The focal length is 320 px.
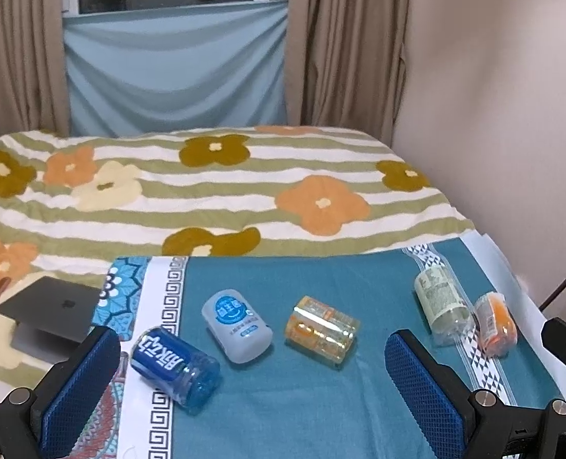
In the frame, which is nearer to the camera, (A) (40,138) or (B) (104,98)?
(A) (40,138)

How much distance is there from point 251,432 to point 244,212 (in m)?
0.67

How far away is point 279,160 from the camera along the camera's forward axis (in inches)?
43.69

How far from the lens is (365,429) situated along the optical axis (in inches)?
11.82

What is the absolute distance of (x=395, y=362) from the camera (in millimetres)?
106

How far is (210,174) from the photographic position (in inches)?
39.97

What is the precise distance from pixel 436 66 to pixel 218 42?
100.1 centimetres

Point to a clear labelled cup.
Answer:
[441, 302]

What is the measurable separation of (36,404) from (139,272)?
429mm

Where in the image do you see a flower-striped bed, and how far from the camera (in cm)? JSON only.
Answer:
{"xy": [175, 192], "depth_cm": 93.4}

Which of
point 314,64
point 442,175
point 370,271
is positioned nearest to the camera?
point 370,271

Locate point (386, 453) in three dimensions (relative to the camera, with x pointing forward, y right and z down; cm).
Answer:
(27.6, 12.4, 24.9)

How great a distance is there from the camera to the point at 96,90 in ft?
4.13

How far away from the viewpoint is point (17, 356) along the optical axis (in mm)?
459

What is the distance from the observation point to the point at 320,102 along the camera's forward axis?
1475mm

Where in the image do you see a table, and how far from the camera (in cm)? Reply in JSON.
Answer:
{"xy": [308, 438], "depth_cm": 29.1}

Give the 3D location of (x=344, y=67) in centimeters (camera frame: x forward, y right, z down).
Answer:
(138.7, 31.2, -79.3)

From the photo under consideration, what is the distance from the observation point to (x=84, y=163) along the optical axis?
1013 millimetres

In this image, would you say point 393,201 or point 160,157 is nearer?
point 393,201

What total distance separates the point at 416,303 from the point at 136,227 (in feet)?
2.36
